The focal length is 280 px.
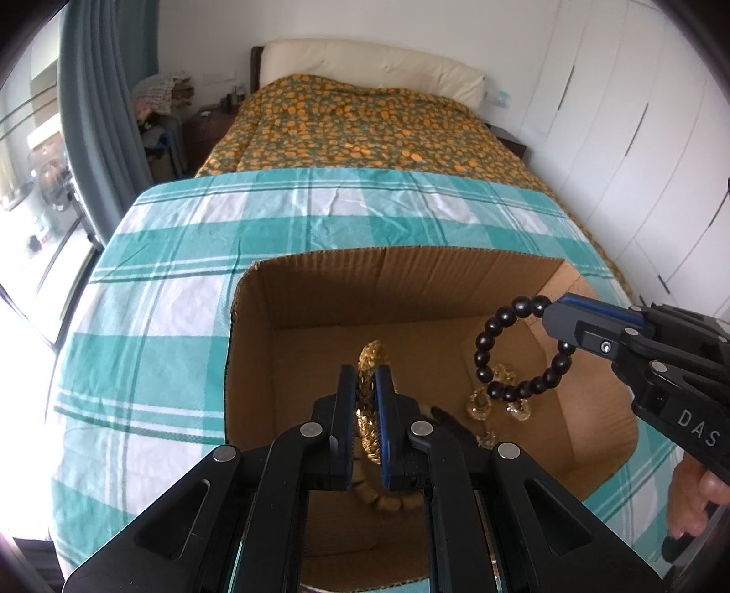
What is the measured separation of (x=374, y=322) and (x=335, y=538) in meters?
0.19

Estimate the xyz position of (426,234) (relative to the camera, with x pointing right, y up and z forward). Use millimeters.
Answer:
(84, 89, 358)

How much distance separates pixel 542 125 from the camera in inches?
68.91

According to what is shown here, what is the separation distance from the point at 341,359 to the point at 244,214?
0.803ft

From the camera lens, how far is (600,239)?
1461 millimetres

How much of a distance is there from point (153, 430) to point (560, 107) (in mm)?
2844

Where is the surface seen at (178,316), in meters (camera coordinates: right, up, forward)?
(-0.185, -0.014, 0.240)

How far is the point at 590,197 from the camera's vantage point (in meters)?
1.48

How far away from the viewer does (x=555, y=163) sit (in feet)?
5.75

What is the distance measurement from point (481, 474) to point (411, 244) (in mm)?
307

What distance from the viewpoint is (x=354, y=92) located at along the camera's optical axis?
1450 mm

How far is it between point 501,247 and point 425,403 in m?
0.27

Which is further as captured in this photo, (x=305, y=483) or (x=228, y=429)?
(x=228, y=429)

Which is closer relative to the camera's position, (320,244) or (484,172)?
(320,244)

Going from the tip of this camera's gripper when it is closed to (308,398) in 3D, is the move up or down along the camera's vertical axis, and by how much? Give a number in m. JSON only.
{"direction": "down", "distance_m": 0.041}

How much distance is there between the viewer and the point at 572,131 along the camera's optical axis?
1.46 m

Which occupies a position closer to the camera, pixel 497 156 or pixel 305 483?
pixel 305 483

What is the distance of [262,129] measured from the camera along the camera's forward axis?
122.9cm

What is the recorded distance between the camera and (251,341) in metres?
0.17

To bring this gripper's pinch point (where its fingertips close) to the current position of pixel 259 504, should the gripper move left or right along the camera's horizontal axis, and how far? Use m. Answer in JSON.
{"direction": "left", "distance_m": 0.023}

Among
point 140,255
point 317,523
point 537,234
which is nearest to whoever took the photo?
point 317,523

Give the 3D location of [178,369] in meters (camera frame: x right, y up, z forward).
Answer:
(-0.166, -0.060, 0.209)

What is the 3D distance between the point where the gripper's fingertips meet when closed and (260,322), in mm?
102

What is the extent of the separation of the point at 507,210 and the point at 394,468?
0.50 metres

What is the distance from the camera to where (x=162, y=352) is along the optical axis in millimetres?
215

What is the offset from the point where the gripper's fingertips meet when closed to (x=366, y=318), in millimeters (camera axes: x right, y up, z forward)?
(3, 21, 118)

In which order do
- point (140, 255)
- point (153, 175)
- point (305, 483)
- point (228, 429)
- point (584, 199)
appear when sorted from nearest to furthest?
point (305, 483)
point (228, 429)
point (140, 255)
point (153, 175)
point (584, 199)
